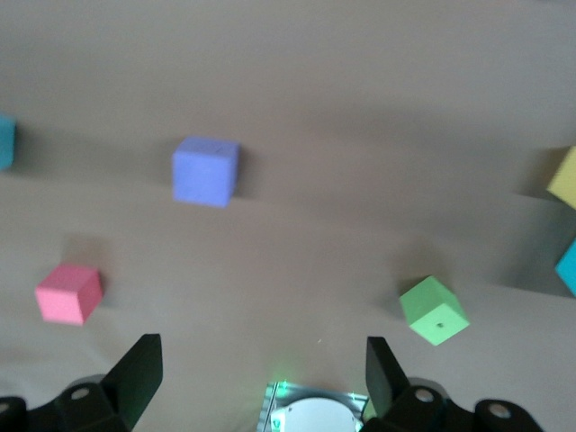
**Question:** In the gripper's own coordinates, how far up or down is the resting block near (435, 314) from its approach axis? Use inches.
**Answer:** Down by 4.3 in.

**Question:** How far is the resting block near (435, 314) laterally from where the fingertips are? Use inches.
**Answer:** Right by 8.4 in.

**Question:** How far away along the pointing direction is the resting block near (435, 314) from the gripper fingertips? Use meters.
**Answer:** 0.300 m.

